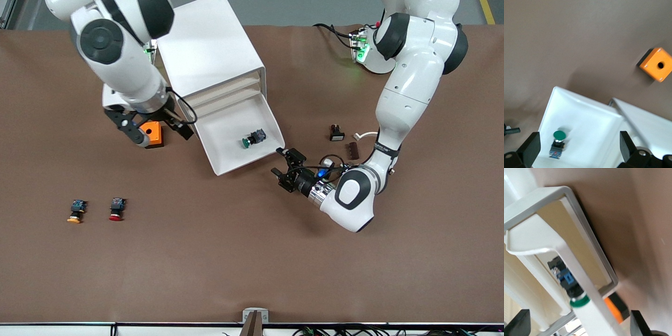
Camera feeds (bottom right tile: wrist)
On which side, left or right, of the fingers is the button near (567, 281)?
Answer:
left
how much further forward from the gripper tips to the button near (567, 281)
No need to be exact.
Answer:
around 9 cm
